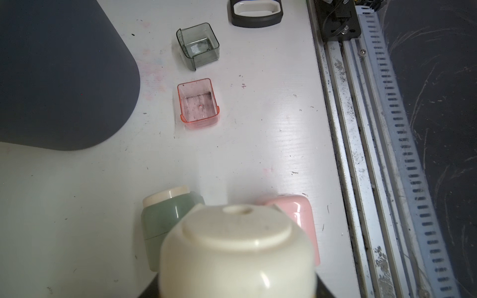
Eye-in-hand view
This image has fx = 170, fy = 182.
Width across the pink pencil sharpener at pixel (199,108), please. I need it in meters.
Approx. 0.057 m
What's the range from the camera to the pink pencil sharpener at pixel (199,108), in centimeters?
Approx. 26.8 cm
